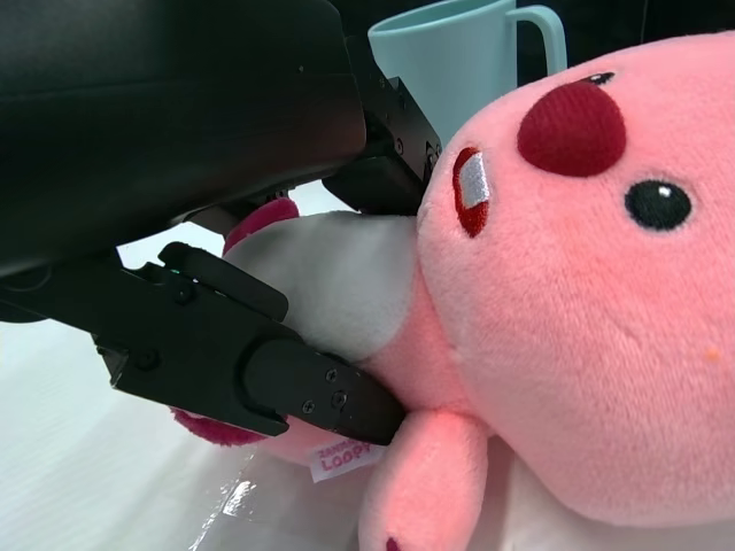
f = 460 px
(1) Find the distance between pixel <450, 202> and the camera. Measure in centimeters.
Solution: Roughly 8.9 cm
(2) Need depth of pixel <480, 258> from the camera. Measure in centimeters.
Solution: Roughly 8.3 cm
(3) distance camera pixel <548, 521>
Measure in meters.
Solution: Roughly 0.114 m
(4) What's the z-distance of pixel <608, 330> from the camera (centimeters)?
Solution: Roughly 7.2 cm
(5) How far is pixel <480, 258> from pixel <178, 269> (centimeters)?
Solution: Roughly 5.4 cm
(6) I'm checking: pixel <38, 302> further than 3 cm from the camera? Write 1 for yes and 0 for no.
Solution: 1
